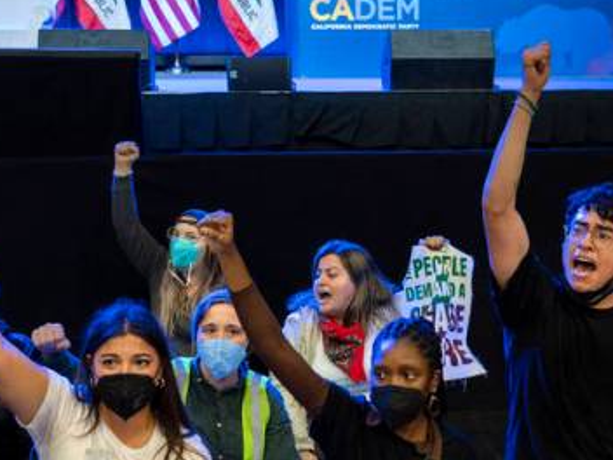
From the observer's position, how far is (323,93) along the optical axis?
749cm

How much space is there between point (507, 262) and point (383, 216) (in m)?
3.50

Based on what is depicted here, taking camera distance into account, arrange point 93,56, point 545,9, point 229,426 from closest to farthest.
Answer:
point 229,426, point 93,56, point 545,9

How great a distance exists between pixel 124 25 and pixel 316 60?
3130 mm

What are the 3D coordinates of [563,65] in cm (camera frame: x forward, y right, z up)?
(1073, 218, 139)

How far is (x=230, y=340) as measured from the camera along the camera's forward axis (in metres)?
4.11

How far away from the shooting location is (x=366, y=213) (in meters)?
6.97

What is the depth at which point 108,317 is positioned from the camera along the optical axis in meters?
3.36

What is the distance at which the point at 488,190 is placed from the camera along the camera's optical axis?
3446 mm

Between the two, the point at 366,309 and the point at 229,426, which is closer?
the point at 229,426

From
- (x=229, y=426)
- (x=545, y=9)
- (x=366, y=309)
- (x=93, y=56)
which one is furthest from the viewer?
(x=545, y=9)

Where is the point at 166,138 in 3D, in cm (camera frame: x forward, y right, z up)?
(743, -80, 52)

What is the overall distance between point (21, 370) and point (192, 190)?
3.55 metres

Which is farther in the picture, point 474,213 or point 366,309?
point 474,213

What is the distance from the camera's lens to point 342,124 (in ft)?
24.6

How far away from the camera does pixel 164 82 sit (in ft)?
30.8

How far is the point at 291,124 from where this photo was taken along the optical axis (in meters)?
7.49

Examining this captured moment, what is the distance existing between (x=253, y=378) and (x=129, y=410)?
1.05 metres

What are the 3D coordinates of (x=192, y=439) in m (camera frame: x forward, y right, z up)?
(3.39, -0.30, -0.56)

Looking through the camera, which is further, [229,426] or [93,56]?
[93,56]

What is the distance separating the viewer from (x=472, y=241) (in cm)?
704

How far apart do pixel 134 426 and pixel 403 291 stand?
11.9 feet

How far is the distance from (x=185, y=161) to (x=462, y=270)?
1583 millimetres
